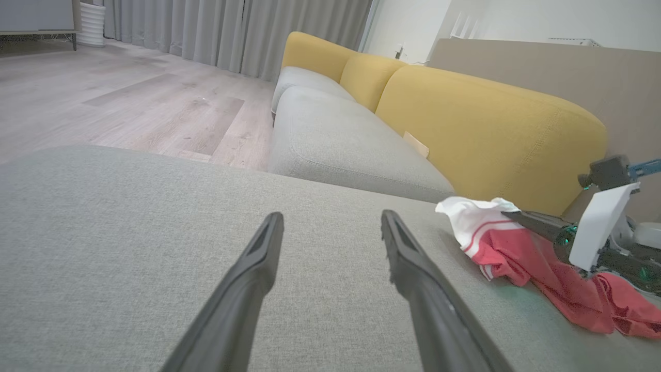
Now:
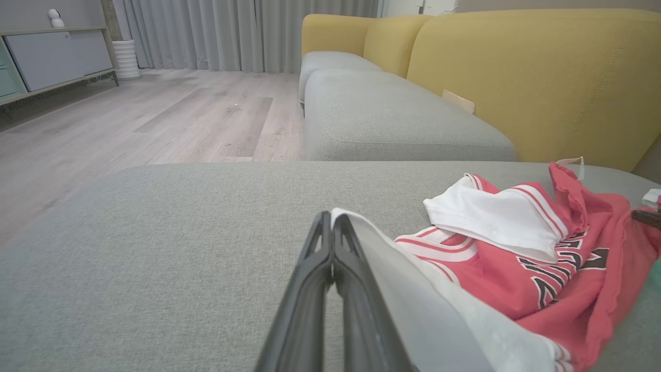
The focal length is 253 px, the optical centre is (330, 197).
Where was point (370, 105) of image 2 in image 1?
[338, 131]
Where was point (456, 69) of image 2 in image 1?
[419, 116]
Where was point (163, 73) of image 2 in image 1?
[131, 49]
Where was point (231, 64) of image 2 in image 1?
[206, 57]
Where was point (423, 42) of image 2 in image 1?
[395, 84]
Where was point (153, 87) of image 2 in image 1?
[115, 60]
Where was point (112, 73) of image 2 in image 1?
[72, 35]
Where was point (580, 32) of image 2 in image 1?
[520, 109]
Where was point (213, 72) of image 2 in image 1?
[185, 60]
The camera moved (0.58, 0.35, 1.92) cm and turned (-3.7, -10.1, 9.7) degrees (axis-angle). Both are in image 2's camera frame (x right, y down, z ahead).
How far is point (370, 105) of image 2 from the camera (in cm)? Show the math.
Same point in image 1: (338, 131)
Lens distortion: small
With the camera's turn undone = (338, 131) rotated by (3.7, 10.1, -9.7) degrees = (371, 108)
Parallax in y = 108 − 105 = 3 px, too small to triangulate
Depth ≈ 77.6 cm
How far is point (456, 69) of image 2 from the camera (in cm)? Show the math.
Same point in image 1: (419, 116)
Lens distortion: small
With the camera's turn undone = (419, 116) rotated by (3.7, 10.1, -9.7) degrees = (457, 71)
Parallax in y = 71 − 69 = 2 px, too small to triangulate
Depth ≈ 103.8 cm
